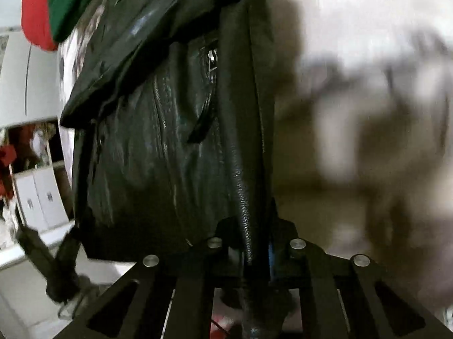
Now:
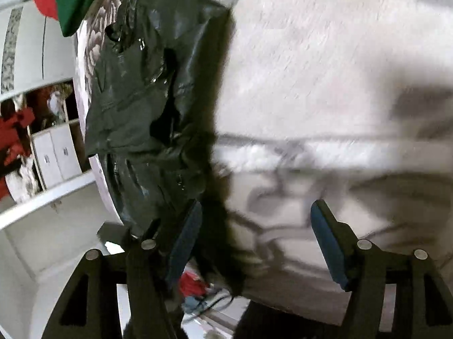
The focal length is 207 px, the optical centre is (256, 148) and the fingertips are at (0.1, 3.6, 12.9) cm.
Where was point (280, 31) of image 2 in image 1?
out of view
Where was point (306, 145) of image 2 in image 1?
[428, 35]
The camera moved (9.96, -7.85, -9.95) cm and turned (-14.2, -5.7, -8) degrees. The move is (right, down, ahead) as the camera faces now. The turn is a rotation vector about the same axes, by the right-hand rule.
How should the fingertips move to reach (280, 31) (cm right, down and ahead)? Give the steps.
In image 1: out of view, so can't triangulate
Estimated depth ≈ 15.4 cm
Right of the camera ≈ 2.0 cm
Down from the camera ≈ -9.9 cm
Offset = (right, down, depth) - fingertips = (2.0, -9.9, 15.4) - (0.1, 3.6, 12.9) = (1.9, -13.5, 2.5) cm
If I closed now, would that point be between the fingertips? no
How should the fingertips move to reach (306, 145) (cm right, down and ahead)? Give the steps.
In image 1: (428, 35)
Lens distortion: too large to triangulate
Estimated depth ≈ 17.3 cm
Right of the camera = (x - centre x) * depth / focal length = (306 - 256) * 17.3 / 207 = 4.2 cm
Down from the camera = (y - centre y) * depth / focal length = (145 - 148) * 17.3 / 207 = -0.3 cm
Offset = (right, down, depth) - fingertips = (4.2, -0.3, 17.3) - (0.1, 3.6, 12.9) = (4.1, -3.9, 4.4) cm
If I closed now, would that point be between the fingertips? no
